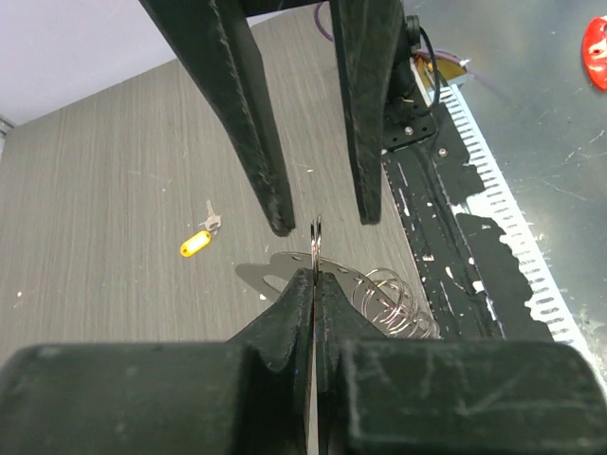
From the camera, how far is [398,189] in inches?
20.25

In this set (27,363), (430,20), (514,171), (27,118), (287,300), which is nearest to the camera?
(27,363)

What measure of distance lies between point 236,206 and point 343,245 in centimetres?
17.4

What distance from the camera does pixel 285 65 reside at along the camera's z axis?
26.79 inches

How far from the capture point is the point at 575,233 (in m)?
0.42

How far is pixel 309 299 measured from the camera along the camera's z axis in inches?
4.41

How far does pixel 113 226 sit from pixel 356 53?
0.64 metres

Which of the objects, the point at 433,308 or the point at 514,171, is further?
the point at 514,171

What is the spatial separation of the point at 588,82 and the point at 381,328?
1.292ft

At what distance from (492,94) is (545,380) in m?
0.58

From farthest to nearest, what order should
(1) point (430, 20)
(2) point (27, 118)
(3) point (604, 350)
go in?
(2) point (27, 118)
(1) point (430, 20)
(3) point (604, 350)

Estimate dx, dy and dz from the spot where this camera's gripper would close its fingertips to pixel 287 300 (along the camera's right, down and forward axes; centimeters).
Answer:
(-0.8, 0.1, -3.8)

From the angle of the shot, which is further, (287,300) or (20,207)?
(20,207)

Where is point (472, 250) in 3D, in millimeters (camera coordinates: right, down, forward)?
(189, 26, 449)

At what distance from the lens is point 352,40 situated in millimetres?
93

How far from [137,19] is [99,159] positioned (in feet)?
0.85

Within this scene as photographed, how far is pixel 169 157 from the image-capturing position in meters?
0.68

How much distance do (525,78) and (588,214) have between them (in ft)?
0.67

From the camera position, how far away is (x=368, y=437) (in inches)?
1.19

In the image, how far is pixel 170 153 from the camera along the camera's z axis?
2.238 feet

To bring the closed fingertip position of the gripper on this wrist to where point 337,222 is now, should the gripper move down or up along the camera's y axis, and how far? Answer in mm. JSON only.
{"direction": "up", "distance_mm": 25}

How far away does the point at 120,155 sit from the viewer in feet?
2.36

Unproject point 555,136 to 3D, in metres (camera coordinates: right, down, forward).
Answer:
(0.300, -0.109, 0.473)

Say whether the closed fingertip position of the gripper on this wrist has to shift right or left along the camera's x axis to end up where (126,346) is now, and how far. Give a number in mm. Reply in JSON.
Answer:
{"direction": "left", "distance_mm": 19}

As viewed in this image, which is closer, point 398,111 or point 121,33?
point 398,111

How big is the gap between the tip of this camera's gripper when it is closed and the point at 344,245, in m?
0.36

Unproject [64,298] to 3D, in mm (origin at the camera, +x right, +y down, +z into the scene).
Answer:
(-359, 106, 624)
